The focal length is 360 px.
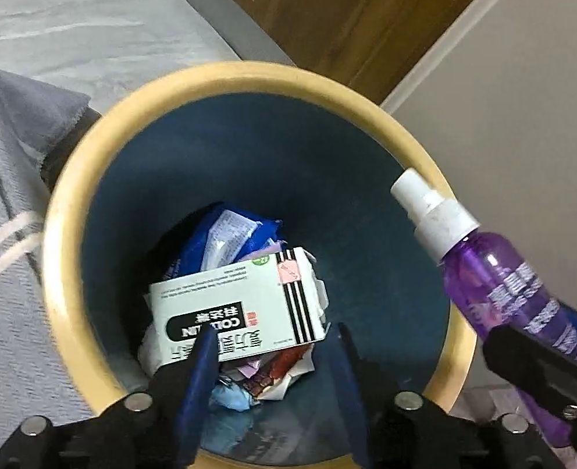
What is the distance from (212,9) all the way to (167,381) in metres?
0.672

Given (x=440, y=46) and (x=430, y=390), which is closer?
(x=430, y=390)

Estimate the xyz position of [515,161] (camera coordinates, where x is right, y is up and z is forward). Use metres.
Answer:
(0.162, 0.054, 0.215)

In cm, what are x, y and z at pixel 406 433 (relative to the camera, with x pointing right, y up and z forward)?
(2.7, -4.5, 6.9)

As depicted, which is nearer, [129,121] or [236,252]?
[129,121]

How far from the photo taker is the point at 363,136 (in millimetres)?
252

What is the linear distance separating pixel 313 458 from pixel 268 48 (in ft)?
1.773

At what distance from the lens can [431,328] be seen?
0.749ft

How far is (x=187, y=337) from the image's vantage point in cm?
25.1

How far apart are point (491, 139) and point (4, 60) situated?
0.701m

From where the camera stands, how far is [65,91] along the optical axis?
10.40 inches

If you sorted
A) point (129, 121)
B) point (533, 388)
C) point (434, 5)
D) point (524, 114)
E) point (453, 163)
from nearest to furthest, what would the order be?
point (533, 388) < point (129, 121) < point (524, 114) < point (453, 163) < point (434, 5)

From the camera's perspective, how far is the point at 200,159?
0.261 m

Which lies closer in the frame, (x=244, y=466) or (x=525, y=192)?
(x=244, y=466)

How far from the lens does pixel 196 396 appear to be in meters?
0.082

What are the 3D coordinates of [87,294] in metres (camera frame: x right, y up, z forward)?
(-0.092, -0.027, 0.144)

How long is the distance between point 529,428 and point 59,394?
18.8 cm

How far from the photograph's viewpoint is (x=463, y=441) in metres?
0.065

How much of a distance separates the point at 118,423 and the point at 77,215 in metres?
0.112

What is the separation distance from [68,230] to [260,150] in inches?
6.79

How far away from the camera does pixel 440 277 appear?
23.6cm

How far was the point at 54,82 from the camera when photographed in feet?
1.433

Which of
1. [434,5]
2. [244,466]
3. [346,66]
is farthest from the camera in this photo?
[346,66]
